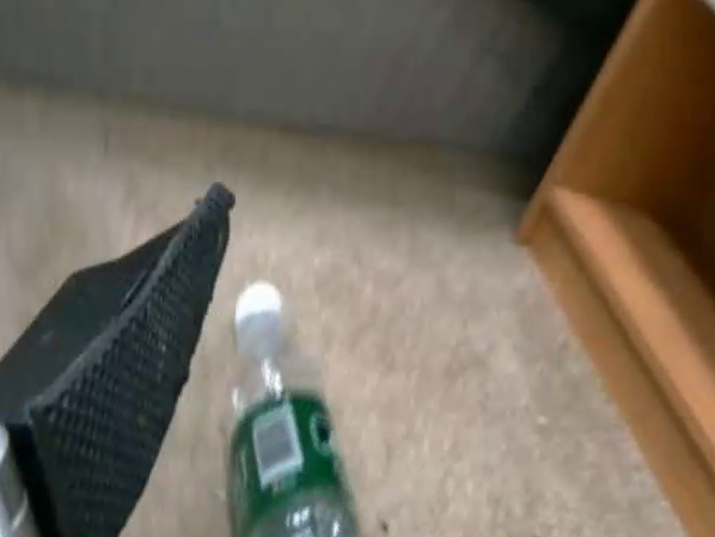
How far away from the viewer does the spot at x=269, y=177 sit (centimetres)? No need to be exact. 54 centimetres
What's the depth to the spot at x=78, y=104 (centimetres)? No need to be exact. 48 centimetres
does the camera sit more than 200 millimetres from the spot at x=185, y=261 No
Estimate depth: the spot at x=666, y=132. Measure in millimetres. 624 millimetres
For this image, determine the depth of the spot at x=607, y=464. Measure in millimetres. 495 millimetres
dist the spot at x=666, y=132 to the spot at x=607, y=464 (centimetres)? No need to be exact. 31 centimetres
